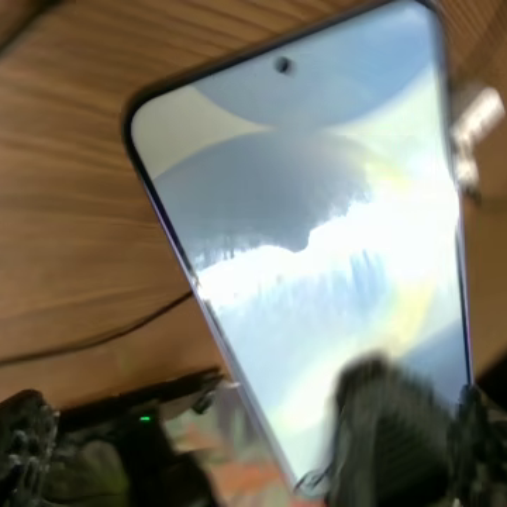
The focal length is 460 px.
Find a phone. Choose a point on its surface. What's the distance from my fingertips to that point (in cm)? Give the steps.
Where the fingertips would meet: pixel (252, 416), depth ≈ 9.5 cm
Phone: pixel (289, 145), depth ≈ 9.9 cm
Forward = object depth − fingertip depth = 9.9 − 9.5 = 0.4 cm
Right of the fingertips ≈ 0.8 cm
Down from the fingertips ≈ -5.7 cm
Distance = √(forward² + right² + down²) = √(0.4² + 0.8² + (-5.7)²) = 5.8 cm
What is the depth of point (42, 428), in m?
0.093
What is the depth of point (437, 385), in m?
0.151
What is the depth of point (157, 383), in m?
0.583
